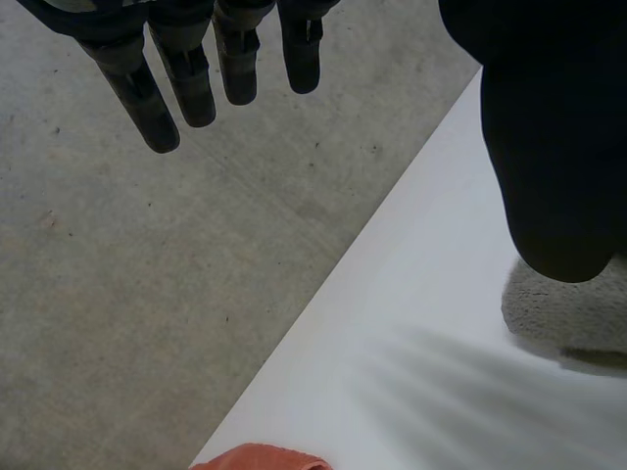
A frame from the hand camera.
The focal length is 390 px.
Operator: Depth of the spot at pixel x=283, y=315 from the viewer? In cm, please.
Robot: 68.5 cm
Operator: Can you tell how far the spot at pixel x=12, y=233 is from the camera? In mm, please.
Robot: 562 mm
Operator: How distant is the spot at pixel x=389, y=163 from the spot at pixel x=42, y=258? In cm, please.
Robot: 61.2 cm
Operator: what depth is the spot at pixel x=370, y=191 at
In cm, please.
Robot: 74.3 cm
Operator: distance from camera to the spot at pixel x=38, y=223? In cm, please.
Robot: 57.2 cm
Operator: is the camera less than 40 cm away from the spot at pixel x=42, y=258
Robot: no
